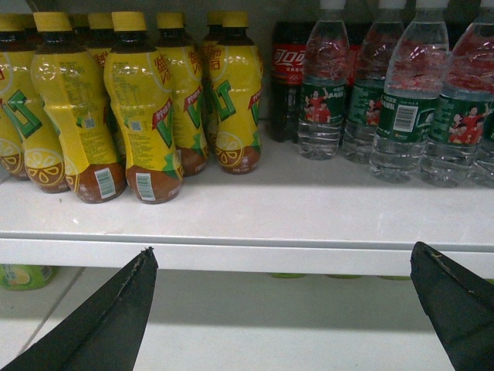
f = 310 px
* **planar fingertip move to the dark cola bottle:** Right: 5.0 cm / up: 4.0 cm
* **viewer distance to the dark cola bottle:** 45.3 cm
